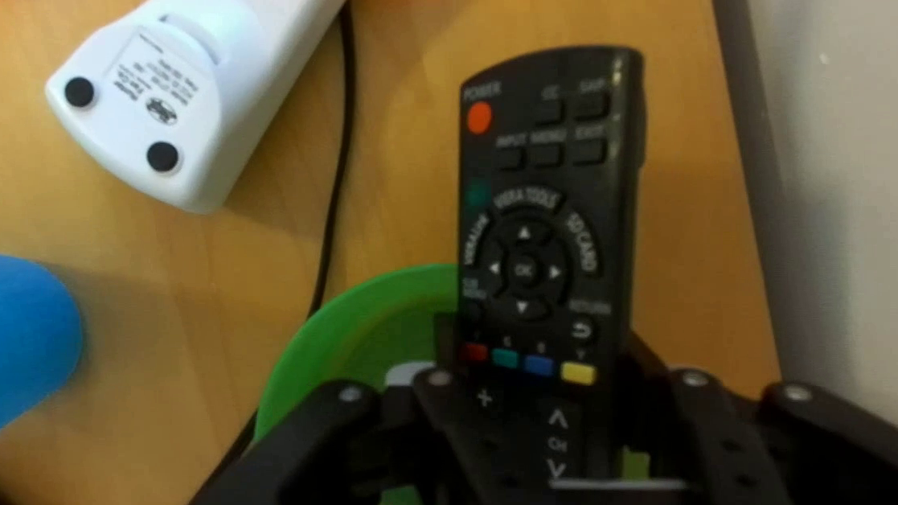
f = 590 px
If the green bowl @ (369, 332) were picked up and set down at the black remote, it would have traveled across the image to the right.
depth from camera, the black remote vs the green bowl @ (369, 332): closer
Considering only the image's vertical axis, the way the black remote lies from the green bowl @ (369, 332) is up.
